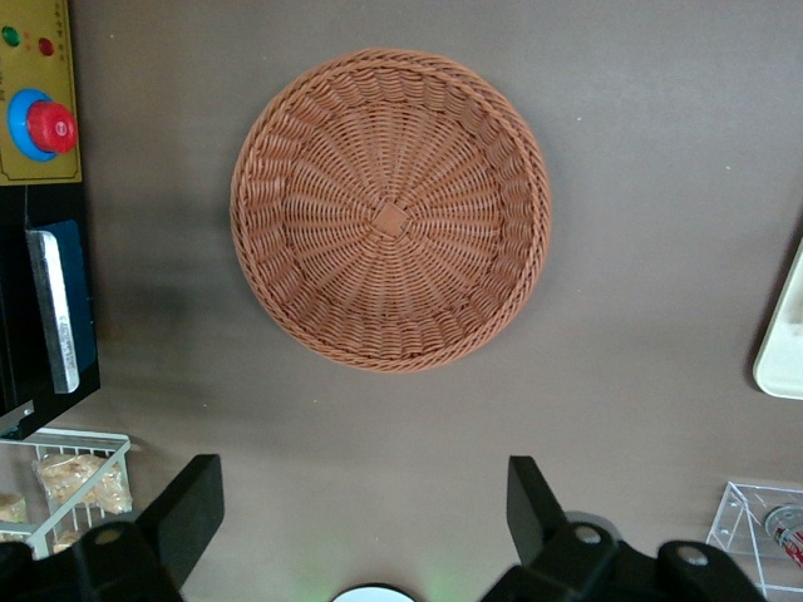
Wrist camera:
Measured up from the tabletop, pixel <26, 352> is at 12 cm.
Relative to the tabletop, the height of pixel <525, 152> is 6 cm.
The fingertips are 36 cm off the tabletop.
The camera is 50 cm above the tabletop.
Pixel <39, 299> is 11 cm above the tabletop.
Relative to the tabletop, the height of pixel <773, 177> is 0 cm.
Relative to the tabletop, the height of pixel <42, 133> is 8 cm.
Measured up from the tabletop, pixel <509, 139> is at 5 cm.
